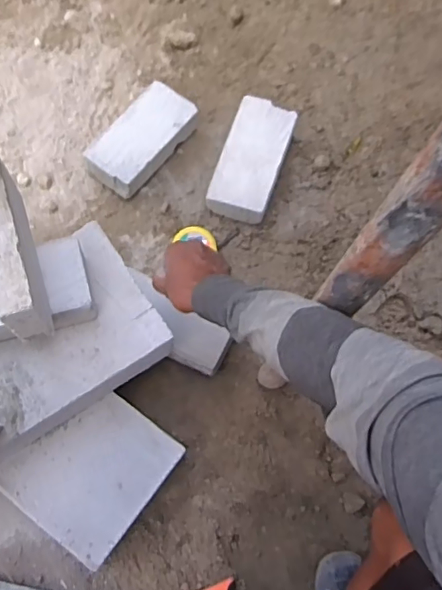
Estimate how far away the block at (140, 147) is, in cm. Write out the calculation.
Opposite edges: (183, 97), (100, 182)
Actual size ~ 20.8 cm
Size in pixels = sqrt((183 - 100)**2 + (182 - 97)**2) = 119 px
Focal length ~ 510 px
Depth = focal length * actual size / size in pixels = 510 * 20.8 / 119 = 89.1 cm
